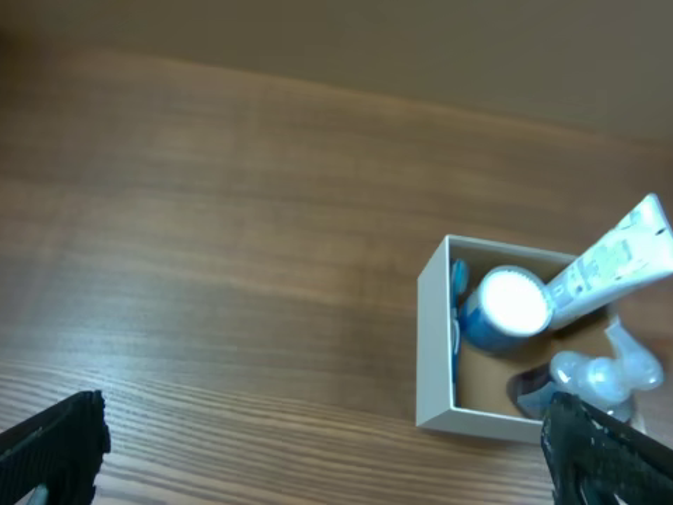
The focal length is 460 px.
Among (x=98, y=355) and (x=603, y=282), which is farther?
(x=98, y=355)

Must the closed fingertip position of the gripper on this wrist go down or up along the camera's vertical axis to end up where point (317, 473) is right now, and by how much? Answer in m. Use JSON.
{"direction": "down", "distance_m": 0.187}

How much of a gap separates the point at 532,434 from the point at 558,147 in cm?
47.9

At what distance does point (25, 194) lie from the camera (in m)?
0.569

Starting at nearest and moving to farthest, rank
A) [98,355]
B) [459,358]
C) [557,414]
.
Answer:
[557,414] → [98,355] → [459,358]

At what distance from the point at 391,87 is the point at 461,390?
1.559ft

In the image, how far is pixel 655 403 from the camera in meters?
0.533

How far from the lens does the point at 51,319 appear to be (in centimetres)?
49.6

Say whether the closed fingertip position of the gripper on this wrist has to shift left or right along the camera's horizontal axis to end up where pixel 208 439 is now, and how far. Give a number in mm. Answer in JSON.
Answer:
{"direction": "left", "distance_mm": 127}

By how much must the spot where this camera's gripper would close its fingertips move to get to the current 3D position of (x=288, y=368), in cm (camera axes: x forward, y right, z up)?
(40.7, -5.1, -9.4)

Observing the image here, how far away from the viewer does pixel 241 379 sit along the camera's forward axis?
0.490 metres

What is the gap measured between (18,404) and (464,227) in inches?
22.04

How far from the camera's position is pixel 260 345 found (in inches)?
20.12

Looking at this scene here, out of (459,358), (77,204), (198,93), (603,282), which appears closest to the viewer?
(603,282)

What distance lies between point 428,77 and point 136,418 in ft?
2.016

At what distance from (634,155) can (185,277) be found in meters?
0.721

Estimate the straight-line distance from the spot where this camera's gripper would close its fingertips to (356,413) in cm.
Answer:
41.7

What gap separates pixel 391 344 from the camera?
1.745ft

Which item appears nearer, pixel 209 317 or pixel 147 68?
pixel 209 317

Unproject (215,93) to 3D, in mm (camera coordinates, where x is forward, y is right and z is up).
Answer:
(697, -187, 245)

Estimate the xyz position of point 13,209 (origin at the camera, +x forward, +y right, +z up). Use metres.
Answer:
(0.557, -0.404, 0.053)

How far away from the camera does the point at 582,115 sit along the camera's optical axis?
745 millimetres

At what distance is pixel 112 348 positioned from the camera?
0.489 meters

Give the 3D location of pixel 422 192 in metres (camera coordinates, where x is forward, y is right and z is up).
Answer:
(0.650, 0.122, 0.085)

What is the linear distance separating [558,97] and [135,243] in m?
0.663

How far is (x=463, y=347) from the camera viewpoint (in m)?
0.537

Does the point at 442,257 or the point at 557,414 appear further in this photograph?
the point at 442,257
